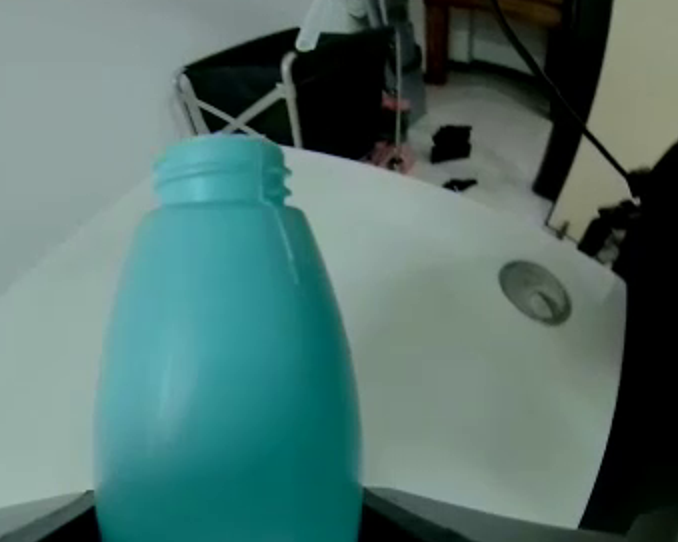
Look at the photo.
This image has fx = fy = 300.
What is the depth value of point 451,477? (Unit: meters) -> 0.157 m.
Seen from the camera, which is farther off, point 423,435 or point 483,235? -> Point 483,235.
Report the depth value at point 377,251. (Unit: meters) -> 0.282 m.
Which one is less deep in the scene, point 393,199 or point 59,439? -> Point 59,439.
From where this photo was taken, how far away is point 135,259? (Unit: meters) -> 0.055 m.
